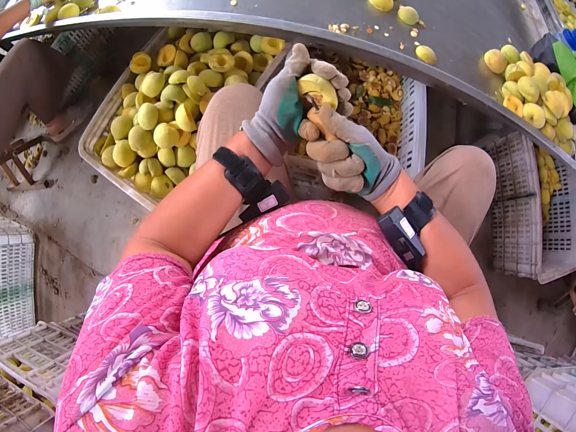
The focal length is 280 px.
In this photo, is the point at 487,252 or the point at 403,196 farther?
the point at 487,252

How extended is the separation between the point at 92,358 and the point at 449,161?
0.537 meters

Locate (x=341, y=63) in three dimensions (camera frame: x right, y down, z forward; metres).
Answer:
(0.174, -0.458, 0.749)

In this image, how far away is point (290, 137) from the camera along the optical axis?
349 mm

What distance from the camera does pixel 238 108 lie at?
0.437m

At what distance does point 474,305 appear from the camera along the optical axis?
0.856 ft

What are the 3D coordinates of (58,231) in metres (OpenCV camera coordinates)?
(-0.909, 0.073, 0.837)

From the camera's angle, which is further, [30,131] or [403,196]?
[30,131]

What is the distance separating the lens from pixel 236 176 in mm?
325

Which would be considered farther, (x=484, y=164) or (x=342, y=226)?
(x=484, y=164)

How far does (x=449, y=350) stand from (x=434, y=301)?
0.197 ft

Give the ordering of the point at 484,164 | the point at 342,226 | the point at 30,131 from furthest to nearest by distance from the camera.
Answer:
the point at 30,131 > the point at 484,164 > the point at 342,226

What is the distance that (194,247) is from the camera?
1.045ft

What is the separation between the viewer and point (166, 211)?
11.78 inches

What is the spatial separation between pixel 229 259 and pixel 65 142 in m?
1.091

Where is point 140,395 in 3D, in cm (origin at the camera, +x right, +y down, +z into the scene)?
(-7.6, 9.9, 11.2)

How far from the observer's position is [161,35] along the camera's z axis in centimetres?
61.3

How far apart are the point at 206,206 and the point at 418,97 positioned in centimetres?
61.4

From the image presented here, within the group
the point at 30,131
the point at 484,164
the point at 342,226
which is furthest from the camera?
the point at 30,131

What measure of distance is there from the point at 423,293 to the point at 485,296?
12.9cm

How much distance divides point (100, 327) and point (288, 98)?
1.020 feet

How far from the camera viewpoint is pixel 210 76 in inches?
22.05

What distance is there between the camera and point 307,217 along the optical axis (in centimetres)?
33.0
